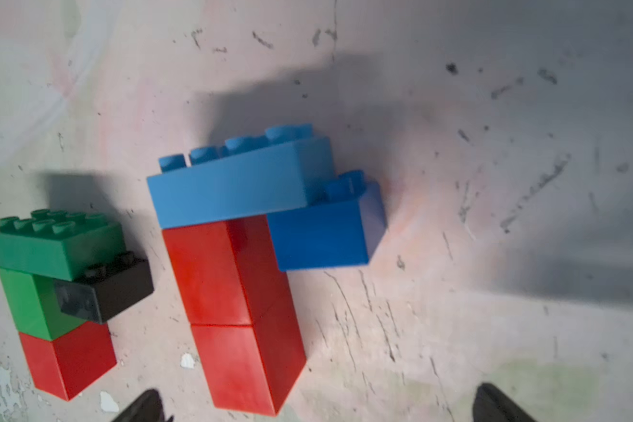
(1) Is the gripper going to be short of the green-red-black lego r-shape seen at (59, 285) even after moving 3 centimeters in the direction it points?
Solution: Yes
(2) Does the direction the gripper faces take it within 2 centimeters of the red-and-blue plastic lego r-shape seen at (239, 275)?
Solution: No
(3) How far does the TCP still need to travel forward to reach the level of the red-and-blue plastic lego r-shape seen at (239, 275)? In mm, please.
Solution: Estimated 35 millimeters.
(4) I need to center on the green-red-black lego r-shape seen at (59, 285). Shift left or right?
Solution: I'd say left.
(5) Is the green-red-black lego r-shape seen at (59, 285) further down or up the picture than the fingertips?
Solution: The green-red-black lego r-shape seen at (59, 285) is further up in the picture.
